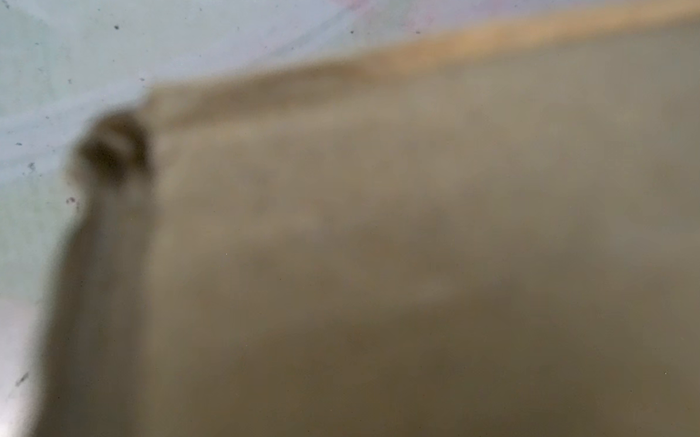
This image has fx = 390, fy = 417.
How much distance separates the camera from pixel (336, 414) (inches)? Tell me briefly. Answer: Measured from the camera, pixel (336, 414) is 4.7 in away.
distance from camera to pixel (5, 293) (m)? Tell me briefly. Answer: The camera sees pixel (5, 293) at a depth of 0.111 m.
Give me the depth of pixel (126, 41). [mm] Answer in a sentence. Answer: The estimated depth of pixel (126, 41) from the camera is 118 mm.
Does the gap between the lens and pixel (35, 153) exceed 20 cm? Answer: no
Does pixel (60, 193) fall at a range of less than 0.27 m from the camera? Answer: yes
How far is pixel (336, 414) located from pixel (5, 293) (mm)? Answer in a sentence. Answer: The actual distance between pixel (336, 414) and pixel (5, 293) is close to 107 mm.
